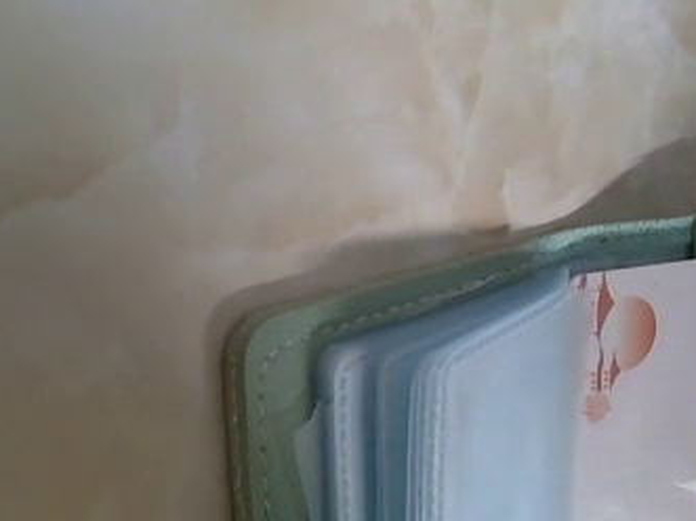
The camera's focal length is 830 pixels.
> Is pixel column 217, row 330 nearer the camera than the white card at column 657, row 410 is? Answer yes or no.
yes
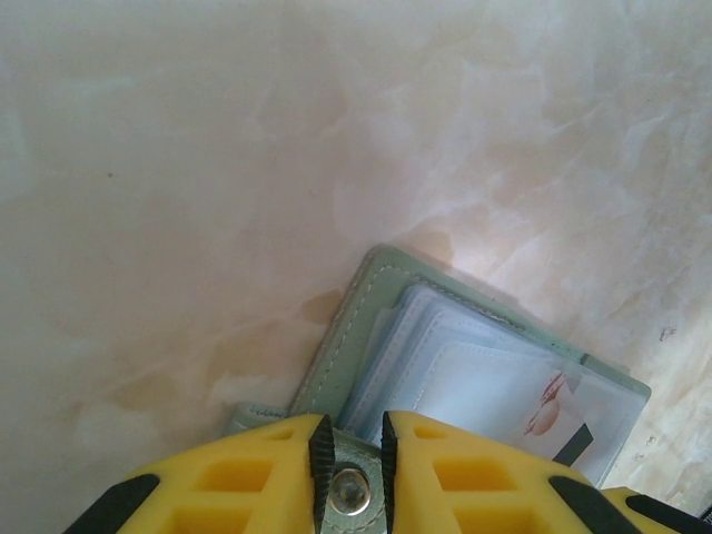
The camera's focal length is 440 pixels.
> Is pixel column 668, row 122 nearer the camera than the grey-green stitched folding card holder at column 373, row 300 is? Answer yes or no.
no
